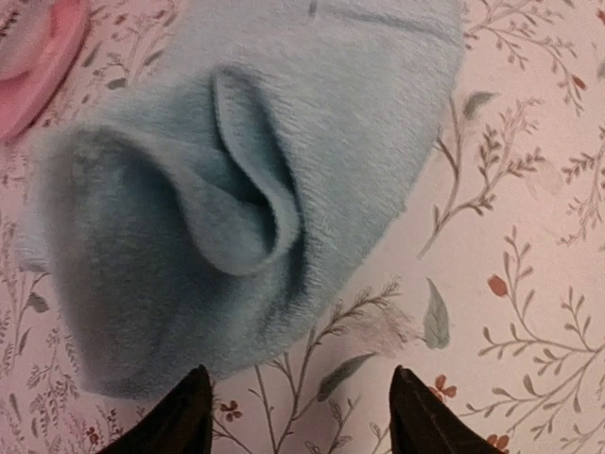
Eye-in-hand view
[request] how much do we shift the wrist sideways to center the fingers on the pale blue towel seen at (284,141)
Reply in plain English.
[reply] 0.6 cm to the left.
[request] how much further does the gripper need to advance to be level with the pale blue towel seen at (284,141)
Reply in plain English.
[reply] Around 4.8 cm forward.
